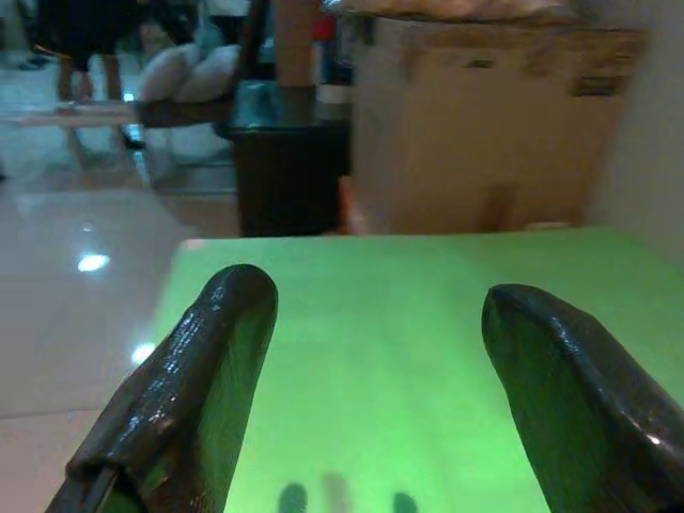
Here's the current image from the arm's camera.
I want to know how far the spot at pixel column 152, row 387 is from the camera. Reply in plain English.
Looks like 6.1 cm.
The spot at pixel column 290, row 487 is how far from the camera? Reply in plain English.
I'd say 27.4 cm.
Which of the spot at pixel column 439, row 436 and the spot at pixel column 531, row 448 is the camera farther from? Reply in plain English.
I'd go with the spot at pixel column 439, row 436.
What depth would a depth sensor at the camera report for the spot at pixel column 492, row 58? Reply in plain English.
That's 52.6 cm.
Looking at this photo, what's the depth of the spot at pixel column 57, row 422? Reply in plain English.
Estimated at 89.1 cm.
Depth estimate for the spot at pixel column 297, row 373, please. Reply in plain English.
35.8 cm.
